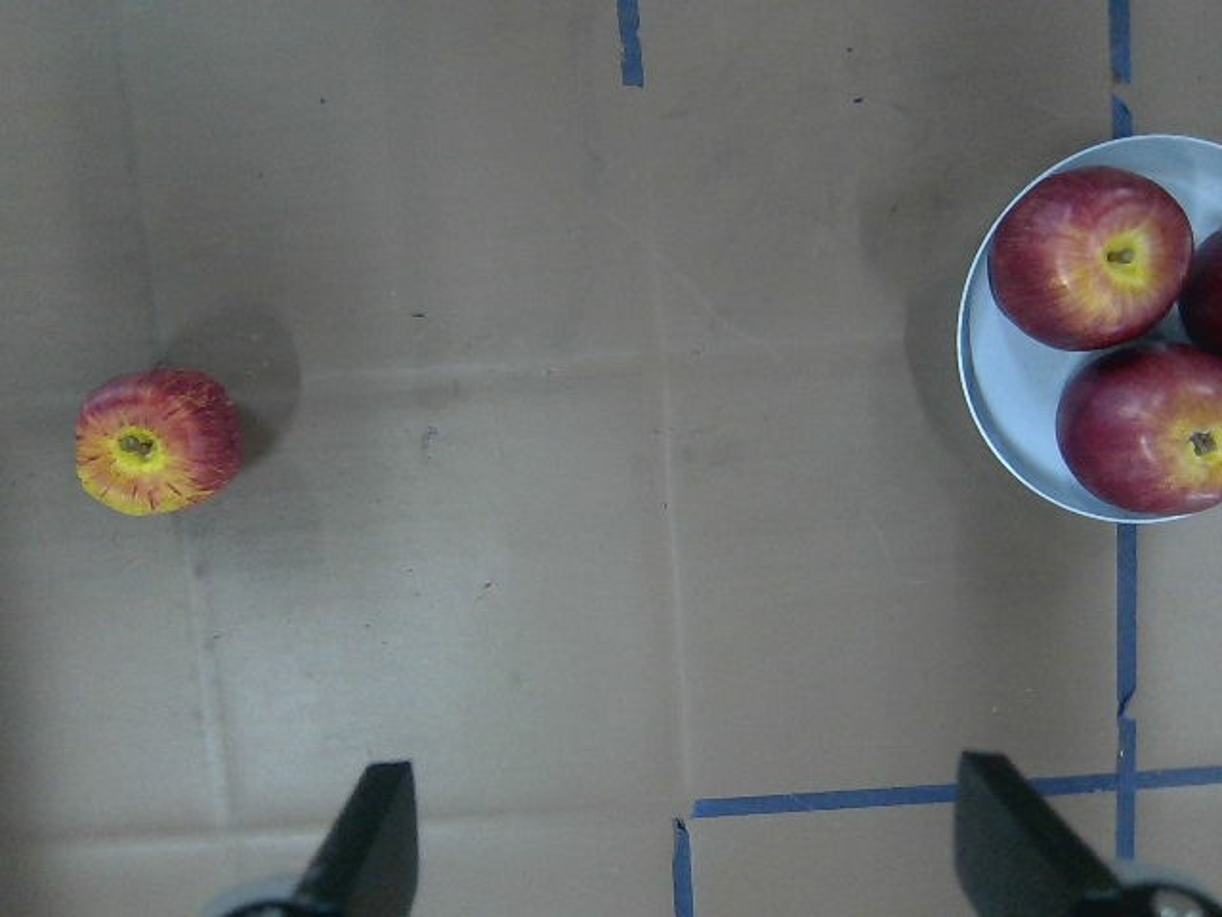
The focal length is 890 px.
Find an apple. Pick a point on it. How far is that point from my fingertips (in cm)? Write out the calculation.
Where the fingertips would meet: pixel (681, 780), depth ≈ 16.0 cm
Apple: pixel (1093, 249), depth ≈ 36.4 cm
Ahead = object depth − fingertip depth = 36.4 − 16.0 = 20.4 cm
Right of the fingertips ≈ 18.5 cm
Down from the fingertips ≈ -14.5 cm
Total distance = √(ahead² + right² + down²) = √(20.4² + 18.5² + (-14.5)²) = 31.1 cm
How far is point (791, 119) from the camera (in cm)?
42.8
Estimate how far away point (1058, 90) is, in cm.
42.6
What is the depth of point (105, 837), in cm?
47.6
